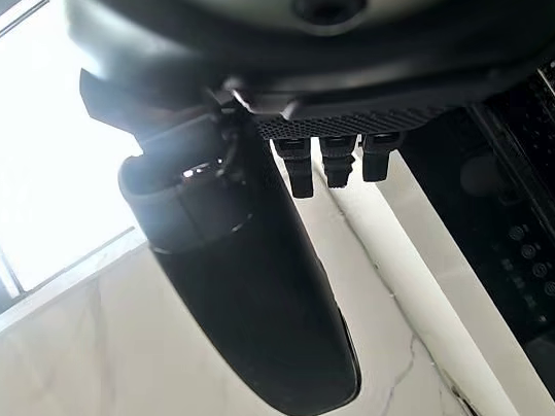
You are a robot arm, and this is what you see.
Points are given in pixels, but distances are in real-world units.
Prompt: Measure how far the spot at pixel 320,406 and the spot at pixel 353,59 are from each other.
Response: About 100 millimetres.

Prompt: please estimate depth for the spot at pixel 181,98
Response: About 63 millimetres.

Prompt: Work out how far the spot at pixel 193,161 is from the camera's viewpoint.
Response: About 69 millimetres.

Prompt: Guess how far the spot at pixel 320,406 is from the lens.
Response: About 98 millimetres.

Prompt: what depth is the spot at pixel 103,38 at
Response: About 56 millimetres.

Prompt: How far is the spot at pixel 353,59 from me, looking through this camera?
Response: About 52 millimetres.

